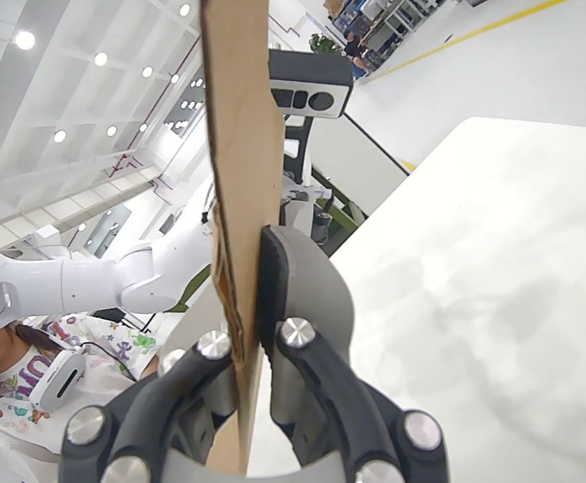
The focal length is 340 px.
(1) What's the distance from my viewpoint to point (x=418, y=22) in cm?
Solution: 422
(2) What's the distance from my viewpoint to point (x=473, y=90) in cm?
Solution: 201
(3) What's the distance from my viewpoint to point (x=440, y=35) in cm?
Solution: 331
(4) What's the distance from my viewpoint to point (x=338, y=303) in cm?
Solution: 10
(5) What's the distance from my viewpoint to point (x=72, y=223) in cm?
Solution: 577
(6) What's the distance from my viewpoint to point (x=37, y=363) in cm?
Solution: 81
(7) What's the distance to point (x=71, y=153) from the camera position in cm?
Solution: 594
